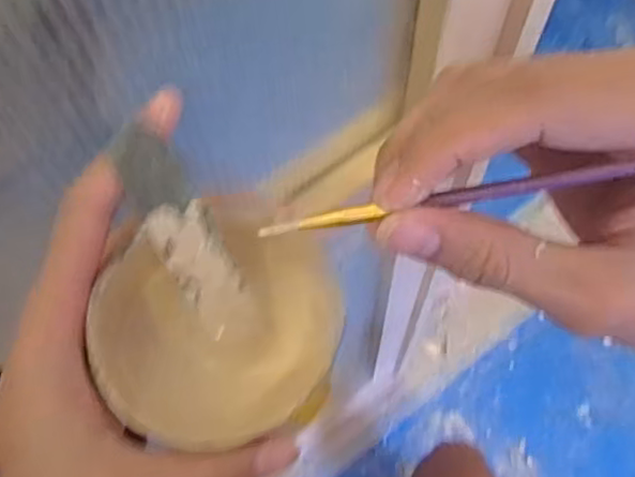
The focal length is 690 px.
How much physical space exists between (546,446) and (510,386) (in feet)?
0.381

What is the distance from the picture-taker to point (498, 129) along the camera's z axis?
163 millimetres

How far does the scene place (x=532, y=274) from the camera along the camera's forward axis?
177mm

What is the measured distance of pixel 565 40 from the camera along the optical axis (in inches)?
58.87

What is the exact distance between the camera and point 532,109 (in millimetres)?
161

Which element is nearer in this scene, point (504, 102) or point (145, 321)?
point (504, 102)

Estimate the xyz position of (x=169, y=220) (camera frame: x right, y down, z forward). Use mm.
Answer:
(-50, -6, 234)

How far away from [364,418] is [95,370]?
1037 millimetres

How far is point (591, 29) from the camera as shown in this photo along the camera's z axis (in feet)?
4.966

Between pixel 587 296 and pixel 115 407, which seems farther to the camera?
pixel 115 407

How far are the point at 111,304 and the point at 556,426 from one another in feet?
3.596

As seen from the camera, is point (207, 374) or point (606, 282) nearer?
point (606, 282)

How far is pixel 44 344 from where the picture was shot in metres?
0.229

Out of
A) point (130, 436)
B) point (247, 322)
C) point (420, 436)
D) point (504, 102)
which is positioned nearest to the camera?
point (504, 102)

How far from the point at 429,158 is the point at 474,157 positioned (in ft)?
0.035

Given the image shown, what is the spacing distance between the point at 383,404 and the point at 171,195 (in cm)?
105.2

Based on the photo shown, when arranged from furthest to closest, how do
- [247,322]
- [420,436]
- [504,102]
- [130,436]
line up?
1. [420,436]
2. [247,322]
3. [130,436]
4. [504,102]

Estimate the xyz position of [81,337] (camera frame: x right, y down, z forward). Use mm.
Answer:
(-78, 32, 230)

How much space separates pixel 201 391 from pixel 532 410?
3.524ft

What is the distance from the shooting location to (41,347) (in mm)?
229

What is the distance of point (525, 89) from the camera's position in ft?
0.526

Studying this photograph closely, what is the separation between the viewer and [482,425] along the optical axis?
1.212 m

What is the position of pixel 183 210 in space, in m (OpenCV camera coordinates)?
(-0.045, -0.009, 0.235)
